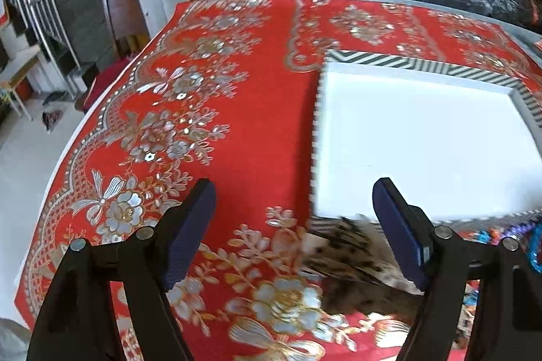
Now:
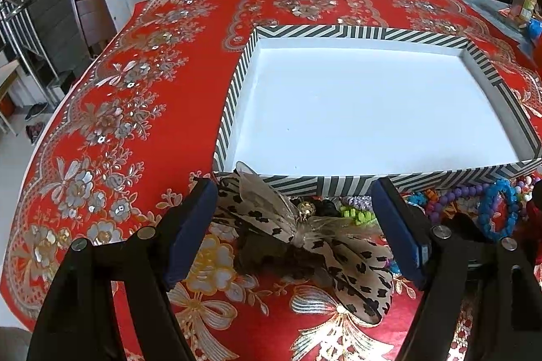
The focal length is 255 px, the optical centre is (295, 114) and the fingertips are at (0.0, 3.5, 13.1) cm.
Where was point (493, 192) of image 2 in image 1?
[540, 231]
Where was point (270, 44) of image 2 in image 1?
[338, 69]
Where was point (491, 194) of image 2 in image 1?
[538, 233]
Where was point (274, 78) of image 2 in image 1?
[345, 108]
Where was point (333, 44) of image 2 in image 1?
[398, 74]
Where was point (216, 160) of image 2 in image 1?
[313, 203]
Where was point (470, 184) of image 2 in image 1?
[522, 223]
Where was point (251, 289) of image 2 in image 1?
[339, 328]
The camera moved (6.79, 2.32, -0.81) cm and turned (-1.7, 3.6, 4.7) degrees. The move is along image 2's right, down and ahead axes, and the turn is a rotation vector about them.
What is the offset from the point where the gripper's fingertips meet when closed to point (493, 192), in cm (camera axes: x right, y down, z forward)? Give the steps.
In image 1: (540, 231)
Lens distortion: too large to triangulate
Estimated depth: about 17.4 cm
Right of the camera: about 18.3 cm
Down from the camera: about 7.2 cm
Offset = (right, down, depth) - fingertips = (18.3, 7.2, 17.4) - (0.0, 3.5, 13.1) = (18.3, 3.7, 4.3) cm
Between the fingers? no
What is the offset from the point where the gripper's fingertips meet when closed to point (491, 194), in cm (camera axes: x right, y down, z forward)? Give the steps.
In image 1: (538, 233)
Lens distortion: too large to triangulate
Estimated depth: about 17.3 cm
Right of the camera: about 17.9 cm
Down from the camera: about 7.3 cm
Offset = (right, down, depth) - fingertips = (17.9, 7.3, 17.3) - (0.0, 3.5, 13.1) = (17.9, 3.8, 4.2) cm
Between the fingers? no
